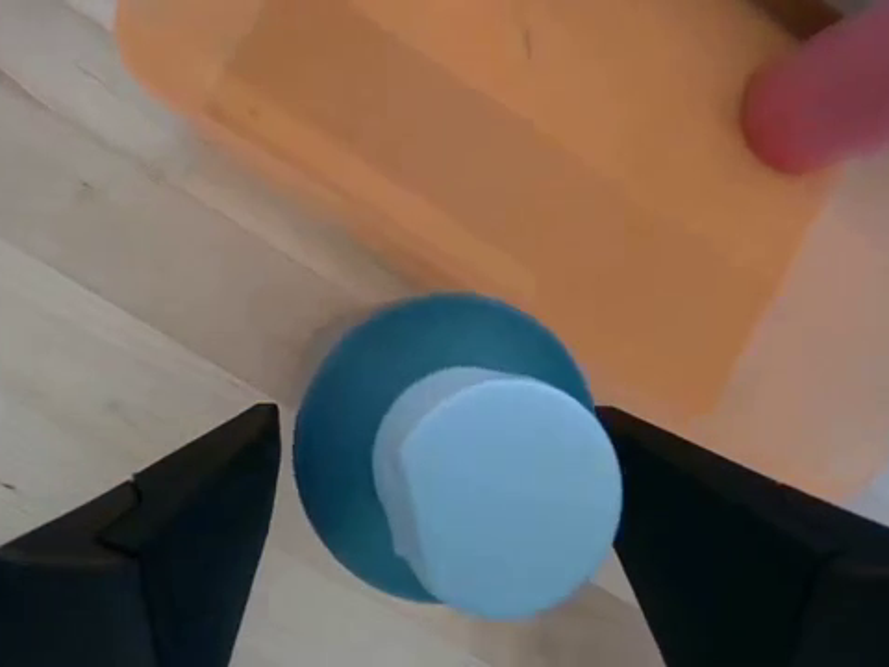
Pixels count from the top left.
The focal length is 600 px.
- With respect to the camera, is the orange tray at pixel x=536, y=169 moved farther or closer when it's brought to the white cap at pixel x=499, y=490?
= closer
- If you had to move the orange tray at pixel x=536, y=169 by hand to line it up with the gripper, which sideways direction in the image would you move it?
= left
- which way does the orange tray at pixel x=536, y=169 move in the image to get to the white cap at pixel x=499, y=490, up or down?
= down
